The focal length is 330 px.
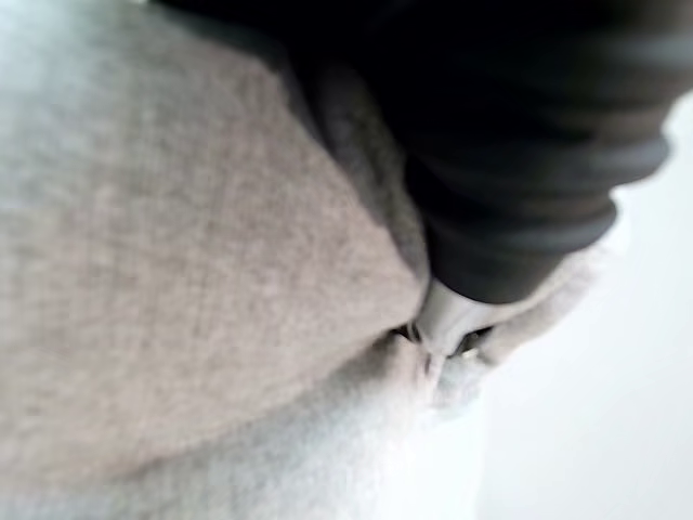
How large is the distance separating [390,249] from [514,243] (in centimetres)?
2.3

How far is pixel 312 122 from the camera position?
0.051 metres

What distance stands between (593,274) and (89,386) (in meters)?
0.096

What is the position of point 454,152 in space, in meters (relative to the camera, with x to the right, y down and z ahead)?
(0.016, -0.019, 0.054)

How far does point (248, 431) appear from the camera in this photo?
0.210 ft

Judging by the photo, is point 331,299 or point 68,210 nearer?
point 68,210

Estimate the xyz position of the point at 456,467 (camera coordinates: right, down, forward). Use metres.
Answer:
(0.034, 0.067, 0.111)

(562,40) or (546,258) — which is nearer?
(562,40)

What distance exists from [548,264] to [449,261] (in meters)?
0.018

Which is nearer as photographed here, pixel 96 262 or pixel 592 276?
pixel 96 262

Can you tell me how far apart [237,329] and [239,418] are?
0.067 feet

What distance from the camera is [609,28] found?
0.038 m

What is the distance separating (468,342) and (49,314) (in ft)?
0.288

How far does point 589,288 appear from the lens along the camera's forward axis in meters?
0.075

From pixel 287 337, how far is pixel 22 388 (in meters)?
0.035

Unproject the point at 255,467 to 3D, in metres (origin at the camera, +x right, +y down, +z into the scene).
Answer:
(-0.019, 0.038, 0.063)

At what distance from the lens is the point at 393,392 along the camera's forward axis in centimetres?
8.3

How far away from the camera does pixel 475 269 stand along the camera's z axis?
66 millimetres

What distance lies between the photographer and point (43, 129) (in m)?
0.039

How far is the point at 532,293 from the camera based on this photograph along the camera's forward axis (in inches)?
2.82

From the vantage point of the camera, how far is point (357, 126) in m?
0.056
